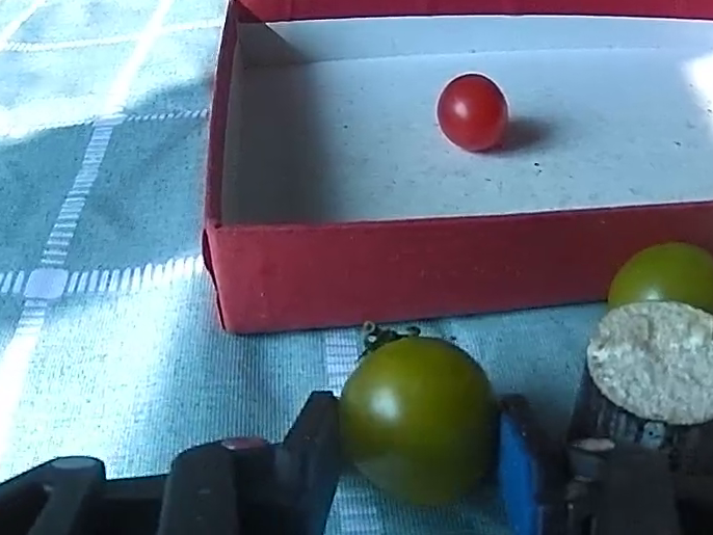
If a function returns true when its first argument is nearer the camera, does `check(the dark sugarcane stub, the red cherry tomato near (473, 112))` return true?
yes
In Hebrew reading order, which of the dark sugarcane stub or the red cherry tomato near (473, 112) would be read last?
the red cherry tomato
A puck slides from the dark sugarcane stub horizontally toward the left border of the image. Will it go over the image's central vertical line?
yes
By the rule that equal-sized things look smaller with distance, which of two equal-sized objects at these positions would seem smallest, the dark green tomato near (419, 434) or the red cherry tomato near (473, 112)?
the red cherry tomato
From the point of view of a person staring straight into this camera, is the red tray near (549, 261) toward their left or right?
left
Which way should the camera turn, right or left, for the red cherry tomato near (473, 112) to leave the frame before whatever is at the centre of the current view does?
left
